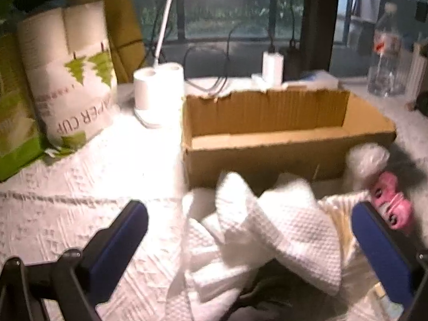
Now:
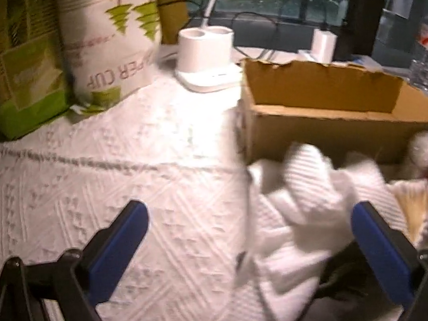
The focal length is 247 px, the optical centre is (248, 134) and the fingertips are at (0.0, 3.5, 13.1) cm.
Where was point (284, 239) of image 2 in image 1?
[212, 256]
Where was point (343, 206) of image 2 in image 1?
[248, 227]
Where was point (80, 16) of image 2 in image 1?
[43, 71]
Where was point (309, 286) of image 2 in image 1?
[229, 296]
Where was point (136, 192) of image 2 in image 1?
[98, 222]
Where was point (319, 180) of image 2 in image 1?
[236, 205]
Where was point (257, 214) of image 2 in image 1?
[188, 236]
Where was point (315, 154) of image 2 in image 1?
[237, 181]
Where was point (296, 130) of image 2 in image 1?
[227, 159]
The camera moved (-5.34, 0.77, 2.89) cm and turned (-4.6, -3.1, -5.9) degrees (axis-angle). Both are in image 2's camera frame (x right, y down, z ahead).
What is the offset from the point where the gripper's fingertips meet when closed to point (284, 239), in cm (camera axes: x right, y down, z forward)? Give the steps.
In image 1: (212, 256)
Lens distortion: too large to triangulate
Estimated depth: about 15.6 cm
Right of the camera: about 2.5 cm
Down from the camera: about 7.1 cm
Offset = (right, down, depth) - fingertips = (2.5, 7.1, 15.6) - (0.0, 3.5, 13.1) = (2.5, 3.6, 2.5) cm
Between the fingers? no
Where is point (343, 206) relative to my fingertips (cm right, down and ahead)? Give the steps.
In image 1: (248, 227)
Lens distortion: too large to triangulate
Estimated depth: about 14.2 cm
Right of the camera: about 6.0 cm
Down from the camera: about 4.5 cm
Offset = (right, down, depth) - fingertips = (6.0, 4.5, 14.2) - (0.0, 3.5, 13.1) = (6.0, 1.0, 1.1) cm
Between the fingers? no
